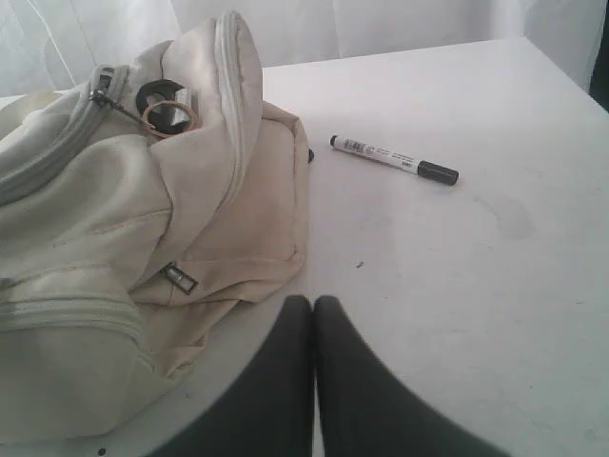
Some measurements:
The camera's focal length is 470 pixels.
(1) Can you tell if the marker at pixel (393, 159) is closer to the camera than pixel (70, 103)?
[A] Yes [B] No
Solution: [B] No
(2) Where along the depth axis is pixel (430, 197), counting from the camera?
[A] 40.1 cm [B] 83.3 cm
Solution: [A] 40.1 cm
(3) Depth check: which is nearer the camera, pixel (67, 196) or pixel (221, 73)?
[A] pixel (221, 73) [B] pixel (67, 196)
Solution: [B] pixel (67, 196)
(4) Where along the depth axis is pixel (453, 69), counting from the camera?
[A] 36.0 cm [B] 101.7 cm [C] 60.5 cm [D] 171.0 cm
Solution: [C] 60.5 cm
